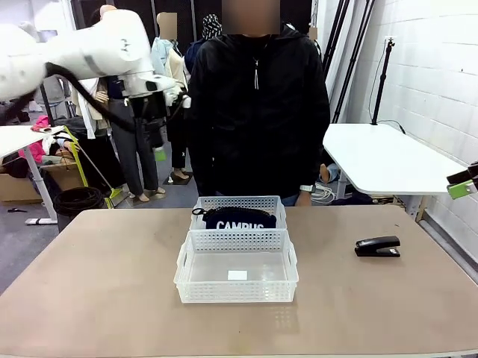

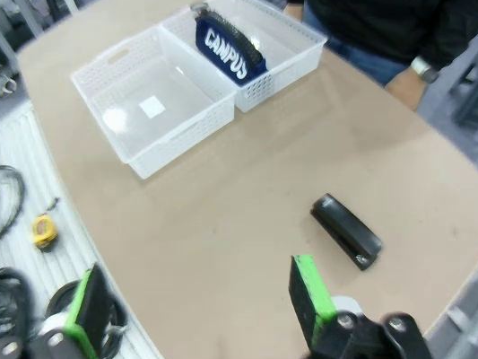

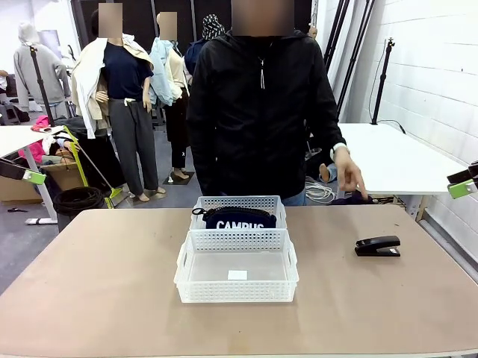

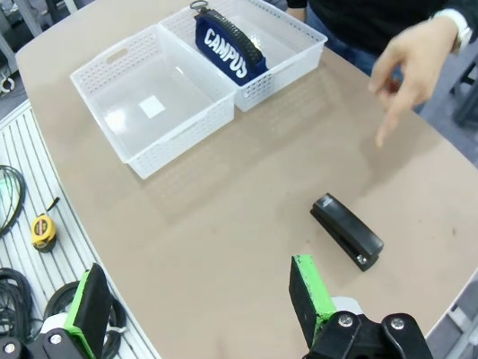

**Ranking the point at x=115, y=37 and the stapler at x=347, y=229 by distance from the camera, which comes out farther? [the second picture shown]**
point at x=115, y=37

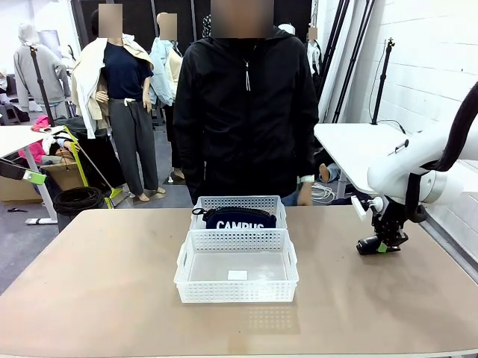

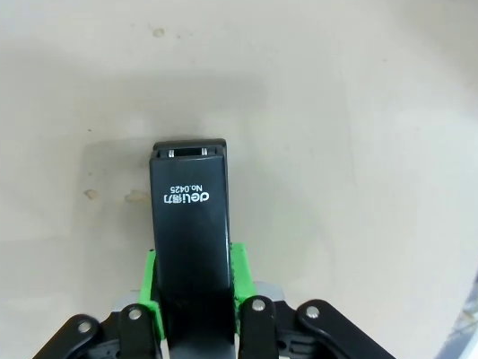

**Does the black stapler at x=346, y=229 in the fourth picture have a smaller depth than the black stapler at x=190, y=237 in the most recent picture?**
nope

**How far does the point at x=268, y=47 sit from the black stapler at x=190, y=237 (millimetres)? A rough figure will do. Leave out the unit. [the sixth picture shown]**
96

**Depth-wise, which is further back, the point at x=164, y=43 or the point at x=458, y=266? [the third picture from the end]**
point at x=164, y=43

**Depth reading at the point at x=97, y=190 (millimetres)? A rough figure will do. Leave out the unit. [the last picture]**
145

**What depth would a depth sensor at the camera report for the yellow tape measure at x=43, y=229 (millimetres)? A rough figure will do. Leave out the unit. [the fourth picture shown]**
608

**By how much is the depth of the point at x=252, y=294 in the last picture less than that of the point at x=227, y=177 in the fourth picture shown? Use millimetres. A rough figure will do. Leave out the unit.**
397

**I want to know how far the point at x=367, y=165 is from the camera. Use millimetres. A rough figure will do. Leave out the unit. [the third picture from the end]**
503

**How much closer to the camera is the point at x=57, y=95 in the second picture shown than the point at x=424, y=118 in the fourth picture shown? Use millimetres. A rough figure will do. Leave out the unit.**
996

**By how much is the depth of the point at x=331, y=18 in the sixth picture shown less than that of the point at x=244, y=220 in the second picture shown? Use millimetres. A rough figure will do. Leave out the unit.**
327

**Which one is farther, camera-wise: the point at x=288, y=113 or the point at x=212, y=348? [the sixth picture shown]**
point at x=288, y=113

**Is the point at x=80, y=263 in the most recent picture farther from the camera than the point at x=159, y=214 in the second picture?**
nope

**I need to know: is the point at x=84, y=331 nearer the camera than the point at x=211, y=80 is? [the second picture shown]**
yep

